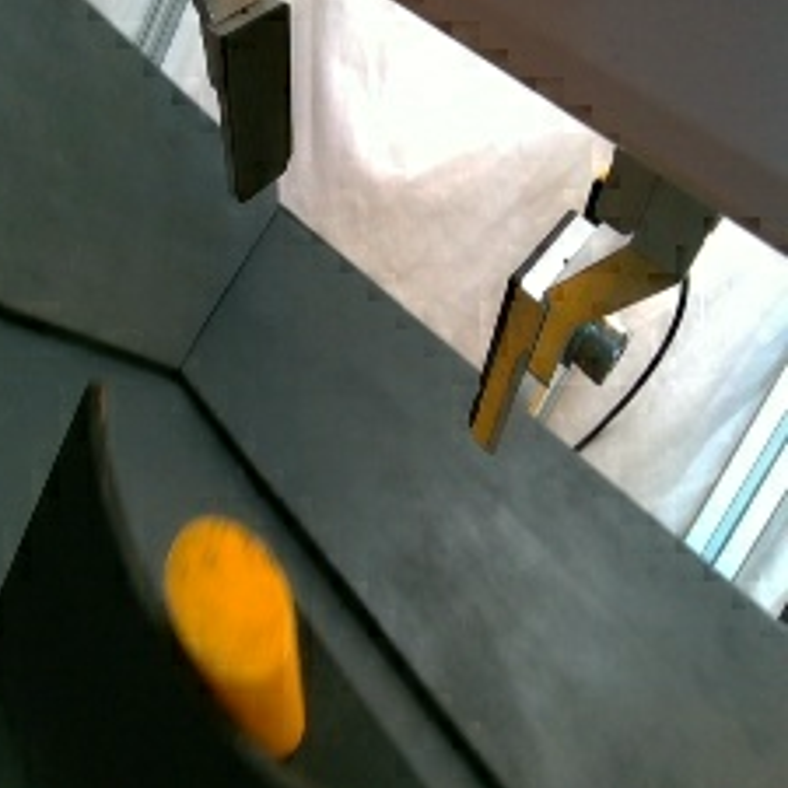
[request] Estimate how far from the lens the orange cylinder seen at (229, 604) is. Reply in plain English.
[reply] The orange cylinder seen at (229, 604) sits about 0.126 meters away.
